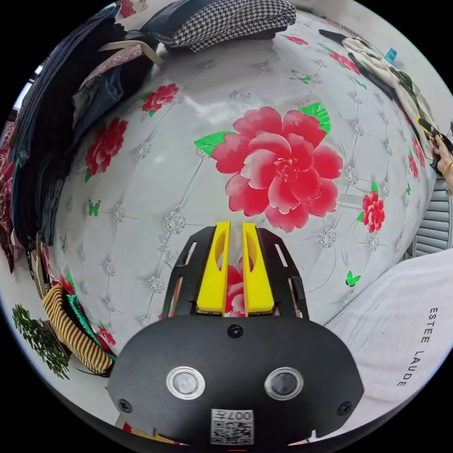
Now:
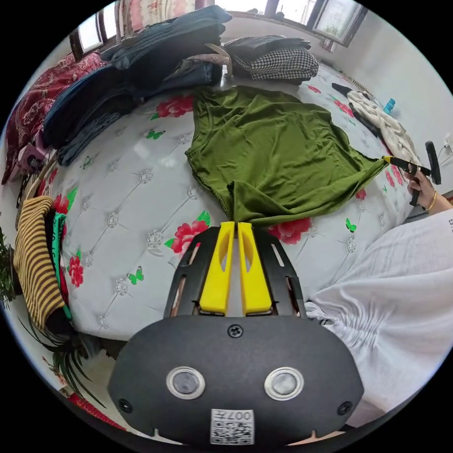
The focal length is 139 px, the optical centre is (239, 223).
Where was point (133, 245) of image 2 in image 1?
[134, 325]
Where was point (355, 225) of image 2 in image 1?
[360, 273]
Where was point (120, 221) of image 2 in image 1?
[115, 308]
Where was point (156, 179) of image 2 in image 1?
[119, 272]
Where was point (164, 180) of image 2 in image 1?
[126, 274]
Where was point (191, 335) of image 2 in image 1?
on the gripper
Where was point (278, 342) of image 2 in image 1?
on the gripper
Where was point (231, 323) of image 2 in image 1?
on the gripper
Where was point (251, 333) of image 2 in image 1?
on the gripper
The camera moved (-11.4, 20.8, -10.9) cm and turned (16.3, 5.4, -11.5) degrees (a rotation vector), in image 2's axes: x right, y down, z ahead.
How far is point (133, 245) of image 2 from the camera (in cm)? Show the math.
Same point in image 1: (134, 325)
Lens distortion: too large to triangulate
Estimated depth ~ 24.1 cm
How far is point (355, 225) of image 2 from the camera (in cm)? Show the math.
Same point in image 1: (360, 273)
Lens distortion: too large to triangulate
Estimated depth ~ 30.2 cm
